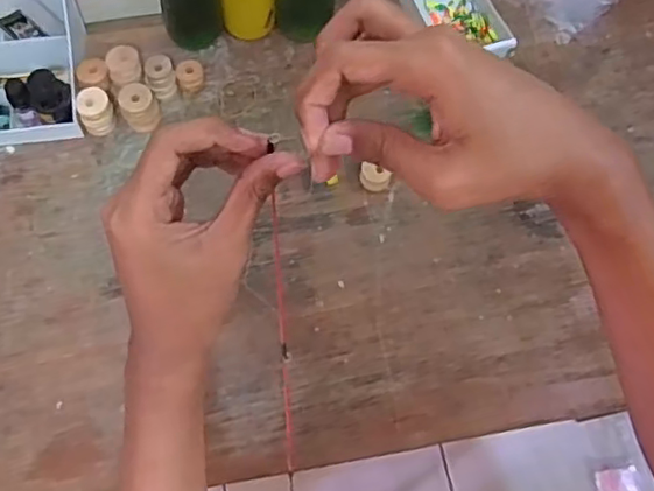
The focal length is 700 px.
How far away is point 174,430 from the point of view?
34.9cm

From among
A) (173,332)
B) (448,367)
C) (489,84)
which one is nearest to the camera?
(489,84)

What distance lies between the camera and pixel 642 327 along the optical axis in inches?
12.97

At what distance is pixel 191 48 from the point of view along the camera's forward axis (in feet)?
2.436

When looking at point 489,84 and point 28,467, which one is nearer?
point 489,84

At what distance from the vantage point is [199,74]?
718 millimetres

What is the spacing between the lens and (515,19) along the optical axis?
77.0 cm

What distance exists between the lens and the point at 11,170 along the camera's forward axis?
688 mm

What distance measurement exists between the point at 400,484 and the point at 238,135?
109.7 centimetres

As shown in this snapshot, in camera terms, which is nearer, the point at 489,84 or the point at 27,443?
the point at 489,84

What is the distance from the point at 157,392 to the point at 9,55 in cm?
52.3

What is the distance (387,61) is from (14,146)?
54.4 cm

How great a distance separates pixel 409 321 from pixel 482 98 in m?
0.412

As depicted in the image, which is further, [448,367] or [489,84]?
[448,367]

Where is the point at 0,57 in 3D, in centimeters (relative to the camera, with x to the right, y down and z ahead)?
(-34.7, -19.9, 70.1)

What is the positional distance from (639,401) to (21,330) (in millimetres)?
512

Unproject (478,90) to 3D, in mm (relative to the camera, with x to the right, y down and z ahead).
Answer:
(61, -64, 282)

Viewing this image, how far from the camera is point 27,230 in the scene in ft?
2.193

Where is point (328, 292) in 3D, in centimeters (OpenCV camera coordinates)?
(-0.1, 4.0, 67.8)

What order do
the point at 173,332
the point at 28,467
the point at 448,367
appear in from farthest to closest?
1. the point at 448,367
2. the point at 28,467
3. the point at 173,332

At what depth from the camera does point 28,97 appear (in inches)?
25.65

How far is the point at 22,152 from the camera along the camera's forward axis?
2.283 feet

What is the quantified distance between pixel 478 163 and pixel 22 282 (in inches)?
20.04
